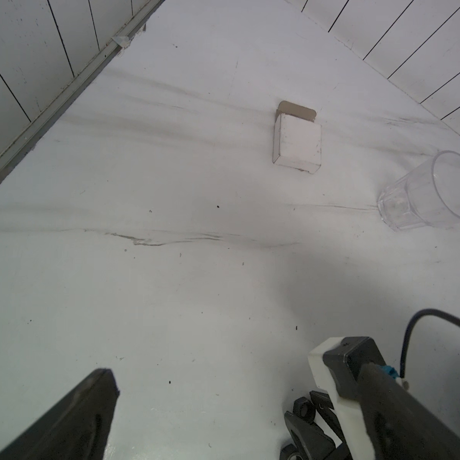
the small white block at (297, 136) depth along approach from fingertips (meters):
0.293
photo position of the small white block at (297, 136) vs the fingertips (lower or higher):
higher
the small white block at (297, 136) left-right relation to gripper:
right
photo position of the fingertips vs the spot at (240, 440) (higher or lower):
higher
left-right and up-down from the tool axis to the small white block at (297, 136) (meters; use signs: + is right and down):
0.094, -0.038
